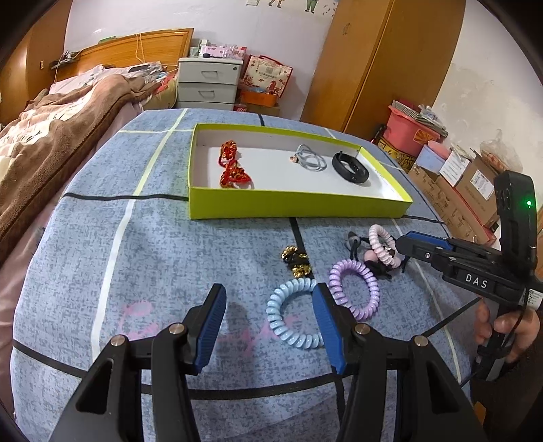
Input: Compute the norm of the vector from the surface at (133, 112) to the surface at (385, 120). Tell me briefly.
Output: Just about 1257 millimeters.
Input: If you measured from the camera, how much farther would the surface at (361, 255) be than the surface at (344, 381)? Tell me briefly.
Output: 87 millimeters behind.
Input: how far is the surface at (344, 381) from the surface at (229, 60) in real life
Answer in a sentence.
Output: It comes to 1432 millimeters.
